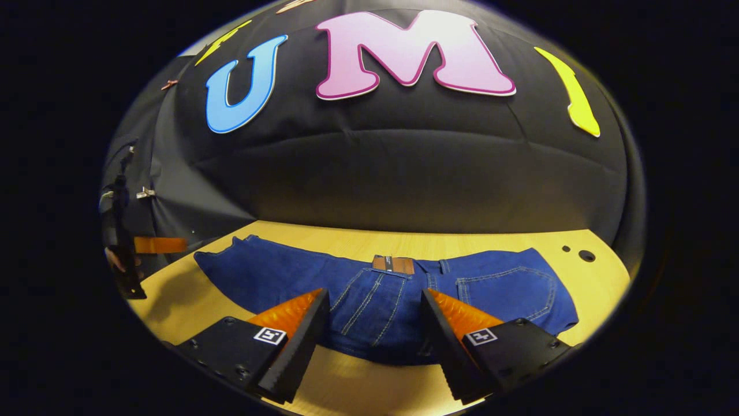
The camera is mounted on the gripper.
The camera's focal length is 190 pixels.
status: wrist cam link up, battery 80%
> Quick one: depth of the back pocket at (x=503, y=286)? Report lengths in m. Answer in JSON.
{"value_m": 0.166}
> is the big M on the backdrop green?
No, the M is pink
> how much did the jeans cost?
Can't tell from a photo
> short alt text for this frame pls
Gripper over folded jeans on a table
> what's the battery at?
The battery is at 80%.
